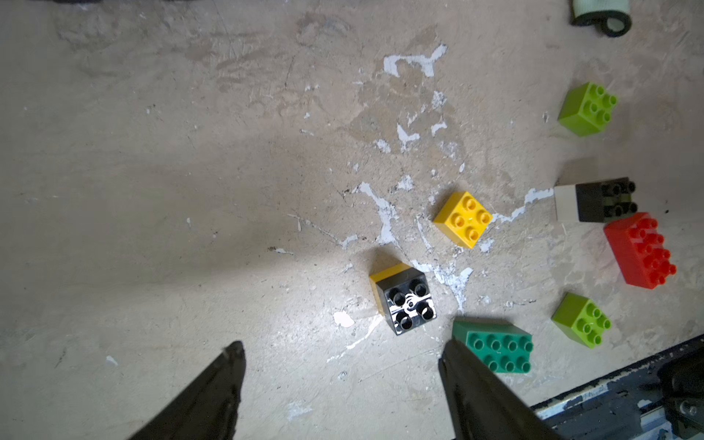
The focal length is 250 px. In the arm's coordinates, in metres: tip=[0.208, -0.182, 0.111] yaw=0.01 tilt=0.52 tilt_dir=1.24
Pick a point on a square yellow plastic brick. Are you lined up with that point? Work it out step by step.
Square yellow plastic brick: pixel (463, 219)
Where the gripper would land: (325, 285)
Offset right in the image ~ 0.107 m
Offset up in the image ~ 0.050 m
Image right, in the arm's axes = (cos(yaw), sin(yaw)) = (cos(0.01), sin(0.01)) = (1.000, 0.010)
Image up, in the arm's axes = (-sin(yaw), cos(yaw)) = (-0.010, 1.000)
Move = offset right * image right + offset up * image up = 0.107 * (1.000, 0.010) + 0.050 * (-0.010, 1.000) = (0.106, 0.051) m
New position = tip + move = (0.208, -0.182) + (0.106, 0.051) = (0.314, -0.131) m
Distance to move = sqrt(0.106**2 + 0.051**2) = 0.118 m
Lined up (within 0.02 m)? 0.118 >= 0.02, so no
